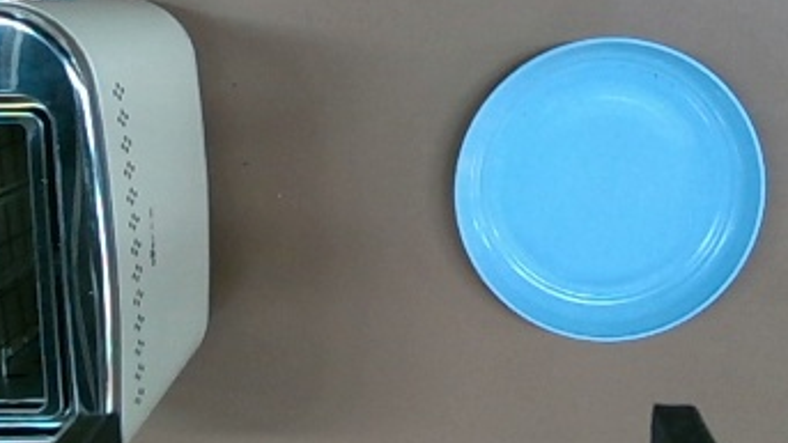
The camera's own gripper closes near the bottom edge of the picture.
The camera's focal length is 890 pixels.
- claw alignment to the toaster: 17.2cm left; 3.6cm up
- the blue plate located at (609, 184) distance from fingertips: 43.4cm
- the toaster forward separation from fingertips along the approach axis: 23.9cm
